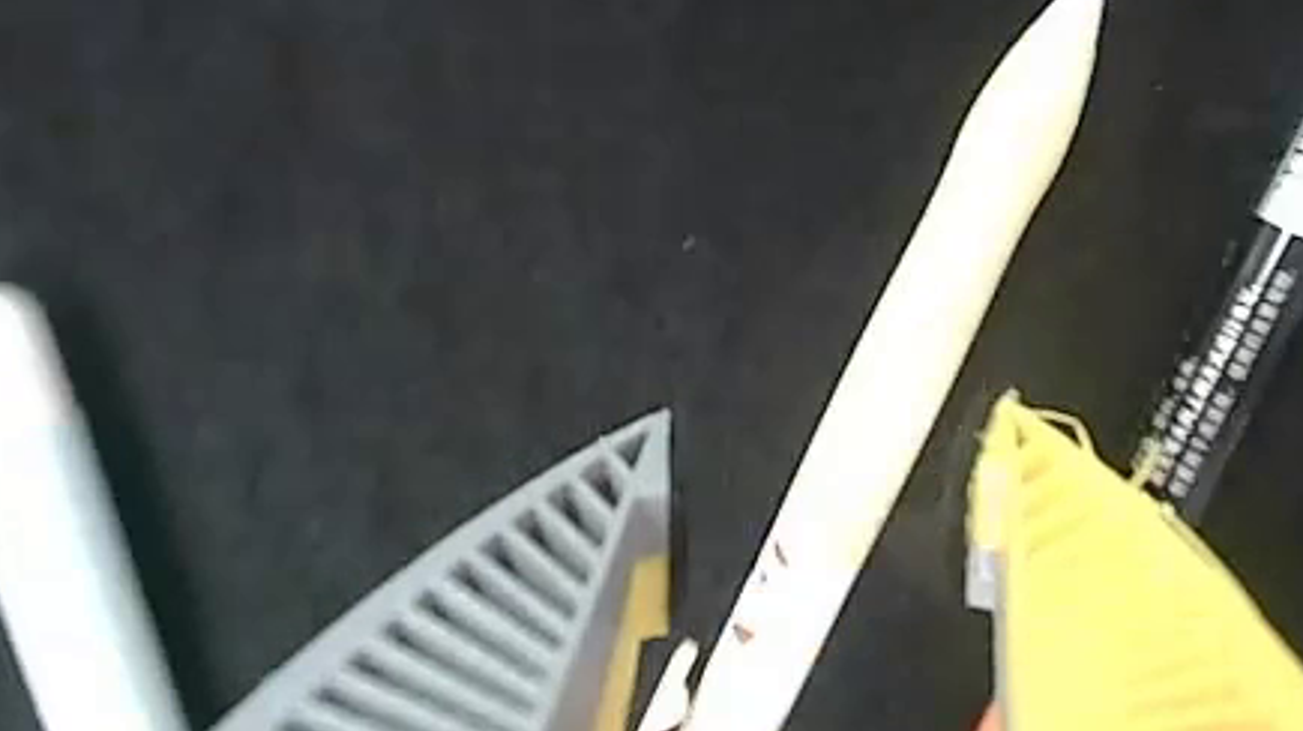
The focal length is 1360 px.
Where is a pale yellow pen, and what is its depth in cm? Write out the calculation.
Location: (942, 280)
Edges: (815, 429), (909, 475)
Apparent size = √((909 − 815)² + (475 − 429)²) = 105 px
True size ≈ 1.1 cm
Depth = focal length × true size / apparent size = 1360 × 1.1 / 105 = 14.2 cm
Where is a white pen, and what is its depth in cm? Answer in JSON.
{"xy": [28, 531], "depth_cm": 14.9}
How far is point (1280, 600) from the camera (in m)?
0.160
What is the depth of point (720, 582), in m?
0.158
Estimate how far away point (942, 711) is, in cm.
16.1
